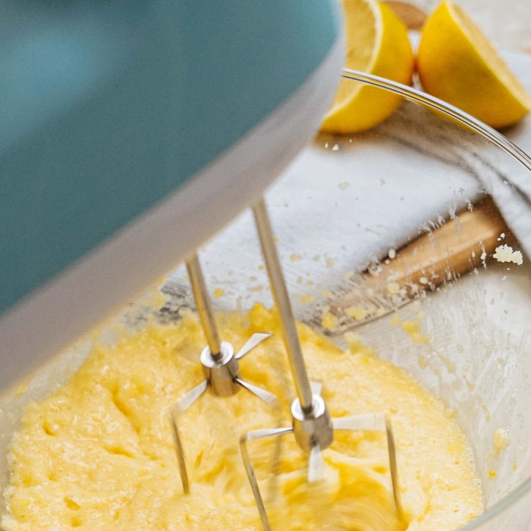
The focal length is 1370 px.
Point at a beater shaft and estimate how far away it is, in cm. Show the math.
Location: (282, 305)
Endpoints: (258, 200), (308, 411)
Size in pixels = sqrt((308 - 258)^2 + (411 - 200)^2) = 217 px
Actual size: about 6.7 cm
Distance from the camera = focal length * actual size / size in pixels = 1370 * 6.7 / 217 = 42.3 cm
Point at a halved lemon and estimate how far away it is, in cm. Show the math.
Location: (369, 57)
Endpoints: (358, 131), (378, 2)
Size in pixels = sqrt((378 - 358)^2 + (131 - 2)^2) = 131 px
Actual size: about 6.0 cm
Distance from the camera = focal length * actual size / size in pixels = 1370 * 6.0 / 131 = 62.7 cm
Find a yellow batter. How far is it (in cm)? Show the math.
Location: (218, 526)
Endpoints: (7, 496), (481, 507)
Size in pixels = sqrt((481 - 7)^2 + (507 - 496)^2) = 474 px
Actual size: about 18.9 cm
Distance from the camera = focal length * actual size / size in pixels = 1370 * 18.9 / 474 = 54.6 cm
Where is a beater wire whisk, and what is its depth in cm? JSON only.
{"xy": [309, 395], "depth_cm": 46.6}
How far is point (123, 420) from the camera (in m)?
0.59
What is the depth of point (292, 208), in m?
0.60
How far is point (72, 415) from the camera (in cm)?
58.4
